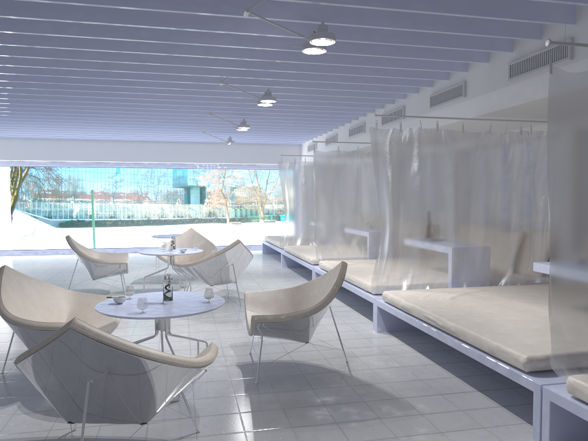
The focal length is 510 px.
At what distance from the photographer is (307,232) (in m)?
9.06

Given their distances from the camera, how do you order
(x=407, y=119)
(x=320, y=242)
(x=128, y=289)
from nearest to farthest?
1. (x=128, y=289)
2. (x=407, y=119)
3. (x=320, y=242)

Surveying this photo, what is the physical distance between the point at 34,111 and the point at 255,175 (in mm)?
6662

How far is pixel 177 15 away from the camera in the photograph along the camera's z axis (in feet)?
12.1

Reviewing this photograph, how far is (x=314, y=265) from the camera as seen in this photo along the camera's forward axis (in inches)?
274

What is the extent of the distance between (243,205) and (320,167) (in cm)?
684

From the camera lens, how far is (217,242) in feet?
43.6

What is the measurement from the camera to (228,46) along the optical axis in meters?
4.15

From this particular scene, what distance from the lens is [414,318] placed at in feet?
12.8

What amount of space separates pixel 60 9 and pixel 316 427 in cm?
320

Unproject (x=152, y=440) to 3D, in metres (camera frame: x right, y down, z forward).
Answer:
(-0.71, 1.11, 2.57)

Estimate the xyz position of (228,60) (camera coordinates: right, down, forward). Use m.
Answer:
(-0.62, -1.52, 4.82)

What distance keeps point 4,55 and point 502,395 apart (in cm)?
473

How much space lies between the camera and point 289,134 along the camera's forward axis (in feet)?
32.7

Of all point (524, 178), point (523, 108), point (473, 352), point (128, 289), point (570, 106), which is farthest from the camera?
point (524, 178)

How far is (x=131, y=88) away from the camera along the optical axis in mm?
5966

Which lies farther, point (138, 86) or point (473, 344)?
point (138, 86)

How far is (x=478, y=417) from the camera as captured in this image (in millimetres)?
2839

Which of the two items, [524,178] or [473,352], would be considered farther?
[524,178]

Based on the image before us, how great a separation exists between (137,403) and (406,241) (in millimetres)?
3114

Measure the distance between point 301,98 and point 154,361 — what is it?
4.86 metres

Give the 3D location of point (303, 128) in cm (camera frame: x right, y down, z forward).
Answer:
(17, -167, 930)

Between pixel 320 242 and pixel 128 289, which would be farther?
pixel 320 242
